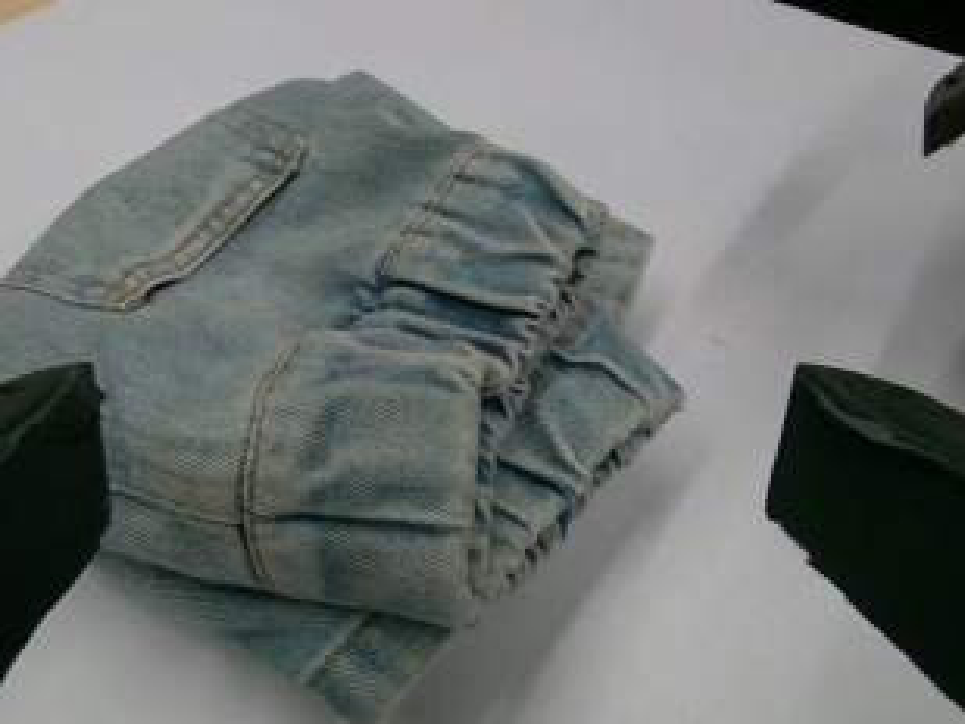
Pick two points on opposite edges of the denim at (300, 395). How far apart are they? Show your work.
Real size: about 15.0 cm
Opposite edges: (175, 601), (461, 132)
Apparent size = sqrt((461 - 175)^2 + (601 - 132)^2) = 549 px
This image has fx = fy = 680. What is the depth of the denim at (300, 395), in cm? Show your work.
Distance from the camera = focal length * real size / apparent size = 680 * 15.0 / 549 = 18.6 cm
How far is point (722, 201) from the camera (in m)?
0.290
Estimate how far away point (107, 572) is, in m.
0.185
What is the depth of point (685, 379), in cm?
23.2
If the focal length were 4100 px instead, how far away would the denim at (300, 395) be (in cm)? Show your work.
Distance from the camera = focal length * real size / apparent size = 4100 * 15.0 / 549 = 112.0 cm
